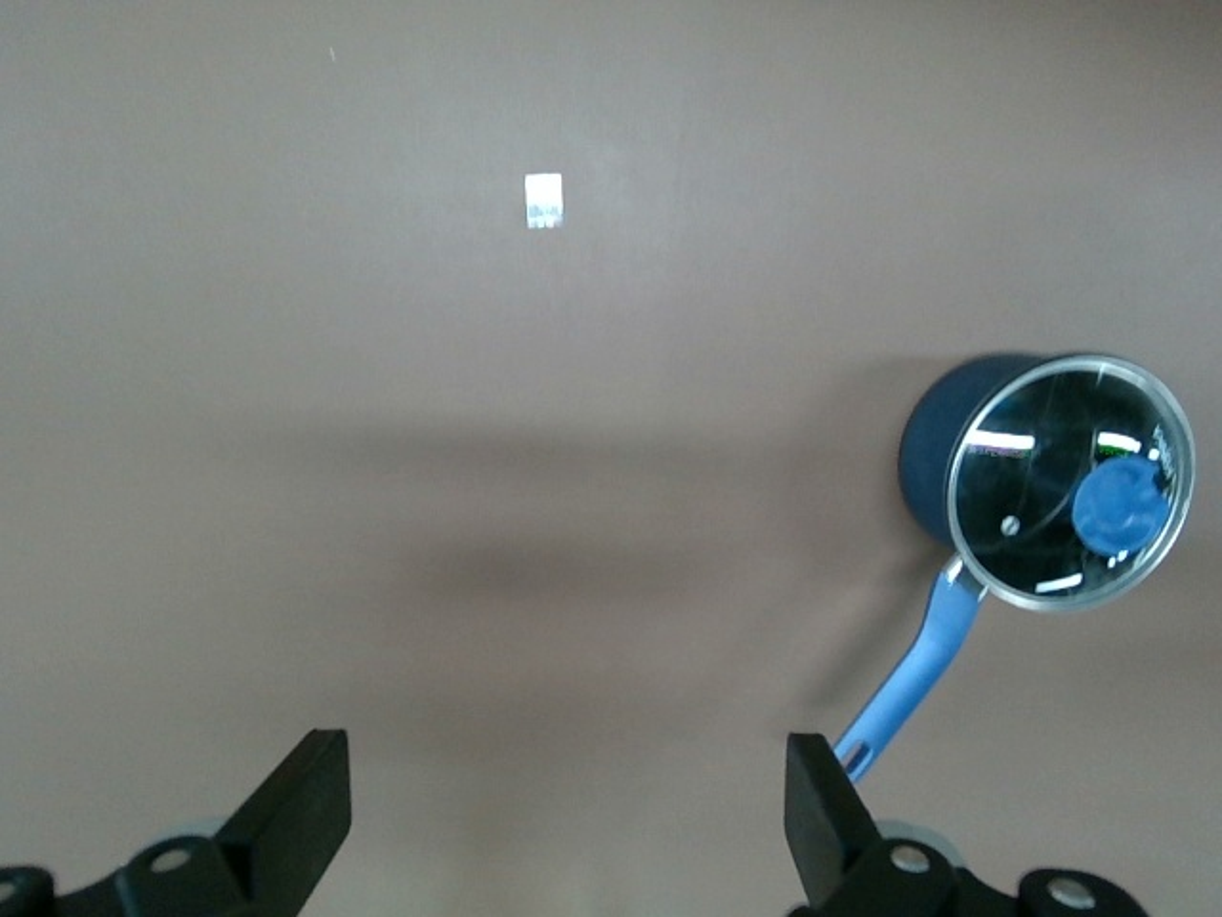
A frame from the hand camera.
| estimated width of the lid | 6.8 inches |
| the small pale scrap seen at 545,195 distance from lens | 19.7 inches |
| 3D distance between the lid seen at 1072,472 and the small pale scrap seen at 545,195 | 15.3 inches |
